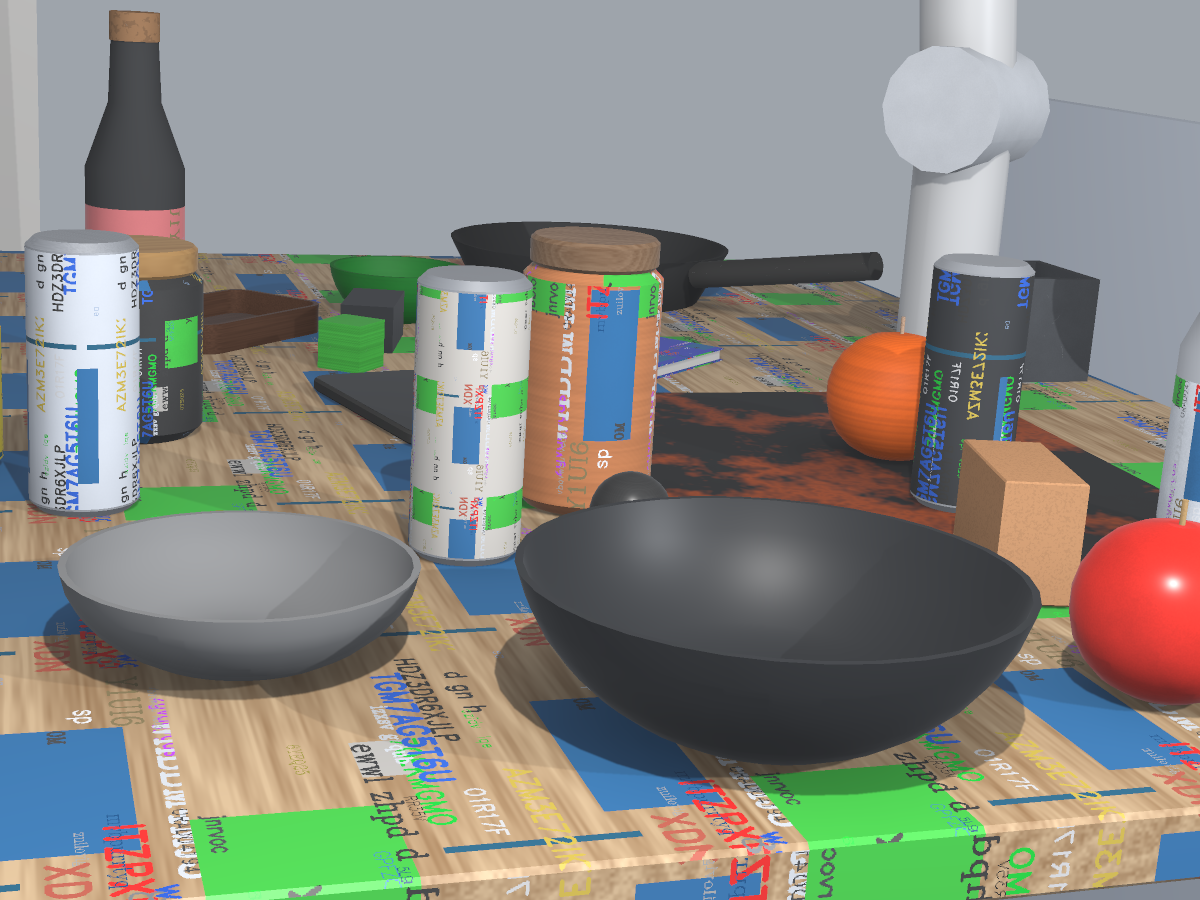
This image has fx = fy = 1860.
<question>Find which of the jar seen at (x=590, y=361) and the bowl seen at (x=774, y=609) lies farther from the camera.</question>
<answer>the jar</answer>
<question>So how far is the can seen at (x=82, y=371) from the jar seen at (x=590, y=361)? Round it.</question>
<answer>approx. 10 in</answer>
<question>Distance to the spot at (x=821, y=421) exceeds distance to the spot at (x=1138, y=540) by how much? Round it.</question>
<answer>approx. 18 in</answer>
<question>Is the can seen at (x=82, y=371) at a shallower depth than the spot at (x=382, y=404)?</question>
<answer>yep</answer>
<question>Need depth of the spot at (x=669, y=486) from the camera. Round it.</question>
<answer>approx. 40 in</answer>
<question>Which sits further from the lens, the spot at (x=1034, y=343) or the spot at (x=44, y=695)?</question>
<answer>the spot at (x=1034, y=343)</answer>
